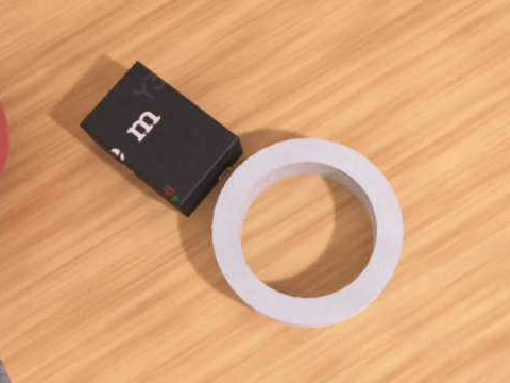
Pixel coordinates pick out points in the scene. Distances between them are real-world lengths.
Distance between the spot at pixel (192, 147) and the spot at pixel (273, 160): 5 cm
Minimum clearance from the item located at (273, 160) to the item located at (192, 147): 1 cm
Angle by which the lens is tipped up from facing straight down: 16°
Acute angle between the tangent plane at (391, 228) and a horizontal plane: 0°
